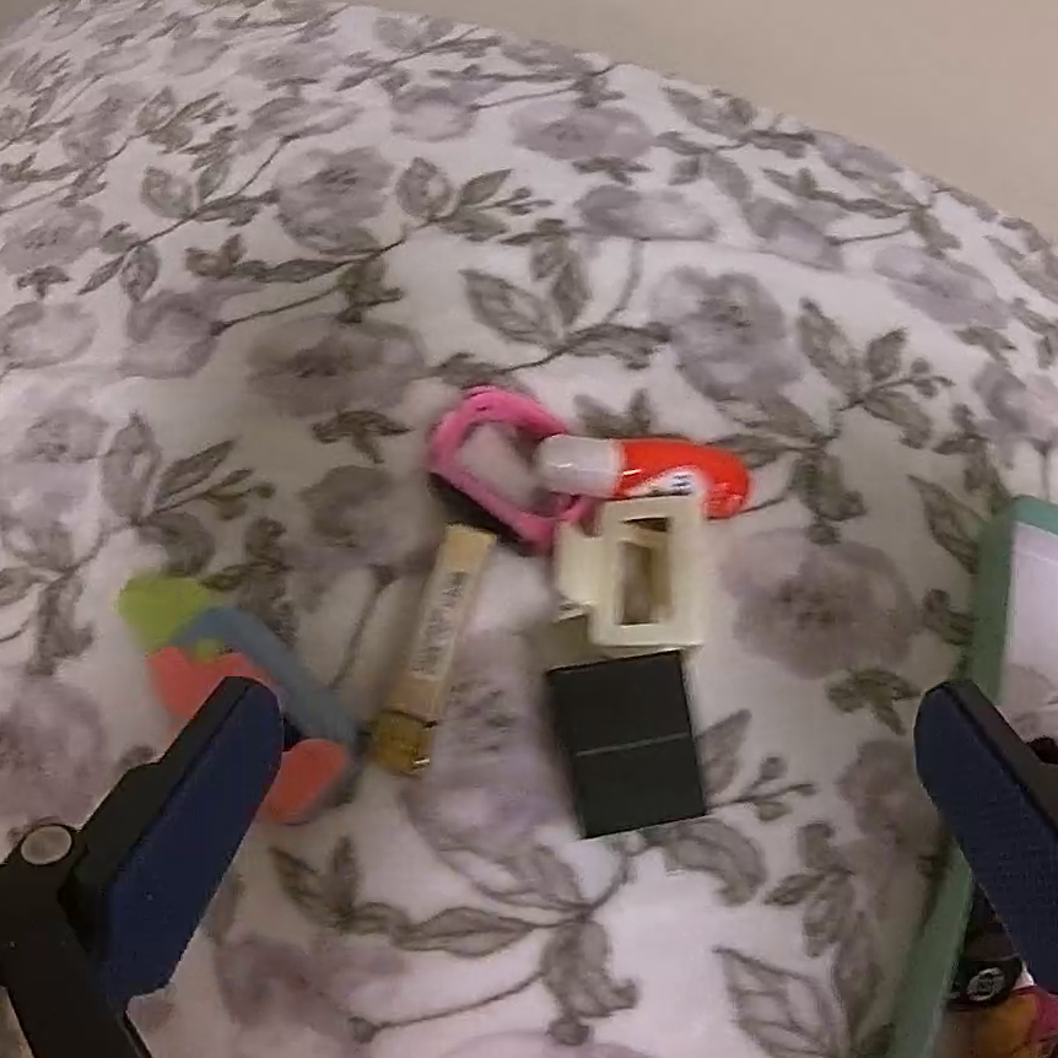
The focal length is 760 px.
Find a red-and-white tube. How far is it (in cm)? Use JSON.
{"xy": [657, 473], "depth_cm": 25.0}
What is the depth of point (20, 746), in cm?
19.7
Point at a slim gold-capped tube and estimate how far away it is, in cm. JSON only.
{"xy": [430, 646], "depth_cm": 22.0}
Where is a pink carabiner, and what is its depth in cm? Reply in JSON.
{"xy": [491, 459], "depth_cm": 27.9}
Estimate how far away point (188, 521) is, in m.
0.25
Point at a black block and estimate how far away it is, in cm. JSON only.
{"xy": [626, 744], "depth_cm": 20.4}
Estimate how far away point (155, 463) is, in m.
0.26
